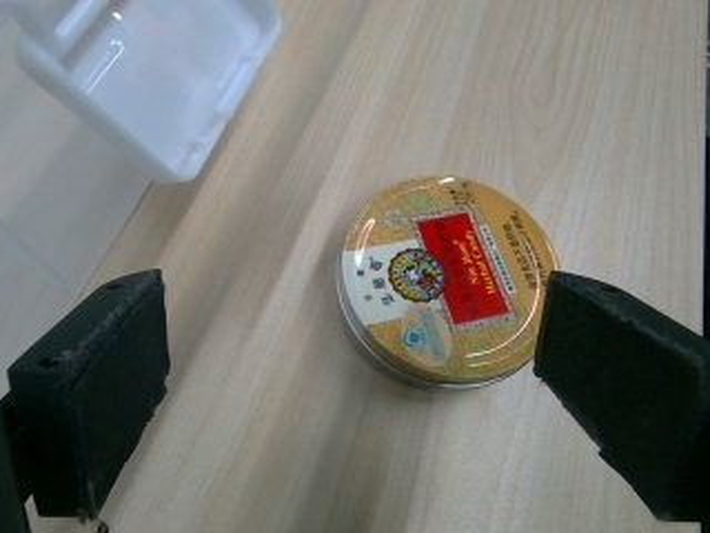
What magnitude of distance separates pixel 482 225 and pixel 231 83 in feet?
0.298

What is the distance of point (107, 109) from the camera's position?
0.350ft

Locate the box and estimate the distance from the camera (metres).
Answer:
(156, 74), 0.120 metres

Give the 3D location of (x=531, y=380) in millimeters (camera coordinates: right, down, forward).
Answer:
(59, 38, 167)

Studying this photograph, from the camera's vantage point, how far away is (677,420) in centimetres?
6.9

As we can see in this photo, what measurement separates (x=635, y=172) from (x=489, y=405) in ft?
0.398

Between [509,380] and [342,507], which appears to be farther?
[509,380]

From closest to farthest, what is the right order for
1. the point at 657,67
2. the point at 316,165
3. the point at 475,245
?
the point at 475,245
the point at 316,165
the point at 657,67

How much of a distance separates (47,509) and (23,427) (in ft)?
0.044

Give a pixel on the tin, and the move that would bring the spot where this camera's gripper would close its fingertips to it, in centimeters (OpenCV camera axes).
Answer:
[444,280], offset (2.8, -0.2, 3.9)

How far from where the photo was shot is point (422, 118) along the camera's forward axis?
0.690 feet

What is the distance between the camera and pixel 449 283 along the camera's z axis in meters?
0.152

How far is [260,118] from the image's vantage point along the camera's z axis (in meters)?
0.201

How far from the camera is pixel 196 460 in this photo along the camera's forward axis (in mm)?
143

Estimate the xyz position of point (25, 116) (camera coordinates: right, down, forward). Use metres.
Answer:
(-0.138, -0.063, 0.187)

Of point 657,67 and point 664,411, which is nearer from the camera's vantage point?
point 664,411

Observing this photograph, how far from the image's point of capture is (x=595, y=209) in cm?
20.0

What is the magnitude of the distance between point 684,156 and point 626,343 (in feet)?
0.589

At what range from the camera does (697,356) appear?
68 mm
